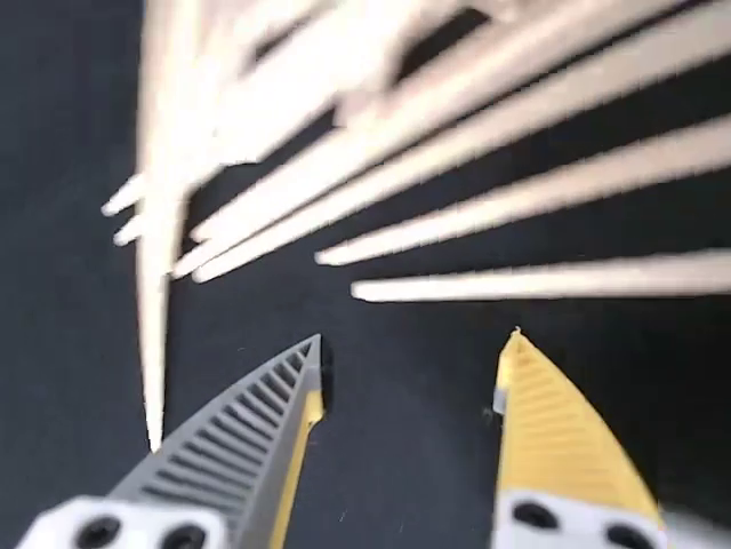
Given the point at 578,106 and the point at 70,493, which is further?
the point at 70,493

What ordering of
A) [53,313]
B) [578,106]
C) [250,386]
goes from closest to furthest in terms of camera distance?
[250,386], [578,106], [53,313]

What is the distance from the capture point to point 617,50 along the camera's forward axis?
0.486ft

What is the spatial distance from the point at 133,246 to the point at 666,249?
17.6cm

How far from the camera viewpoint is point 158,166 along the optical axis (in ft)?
0.553

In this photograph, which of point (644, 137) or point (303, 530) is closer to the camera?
point (644, 137)

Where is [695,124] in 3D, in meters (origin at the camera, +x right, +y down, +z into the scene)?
(0.101, -0.042, 0.153)

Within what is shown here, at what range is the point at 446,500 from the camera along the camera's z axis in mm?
207

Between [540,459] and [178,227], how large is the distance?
0.135 m

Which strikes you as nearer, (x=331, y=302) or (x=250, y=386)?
(x=250, y=386)

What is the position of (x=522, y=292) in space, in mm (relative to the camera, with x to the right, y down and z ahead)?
(57, 8, 175)

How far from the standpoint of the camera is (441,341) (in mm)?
184

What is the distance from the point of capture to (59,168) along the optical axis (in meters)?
0.174

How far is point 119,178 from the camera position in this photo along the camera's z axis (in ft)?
0.567

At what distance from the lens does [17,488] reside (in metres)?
0.223

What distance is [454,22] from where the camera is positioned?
0.149 m

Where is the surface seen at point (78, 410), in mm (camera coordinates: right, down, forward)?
(-108, 56, 205)

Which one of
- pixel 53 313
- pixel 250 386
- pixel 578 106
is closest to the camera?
pixel 250 386

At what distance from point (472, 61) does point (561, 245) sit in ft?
0.212

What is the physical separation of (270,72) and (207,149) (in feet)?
0.103

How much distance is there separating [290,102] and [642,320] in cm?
13.5

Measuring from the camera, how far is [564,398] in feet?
0.338
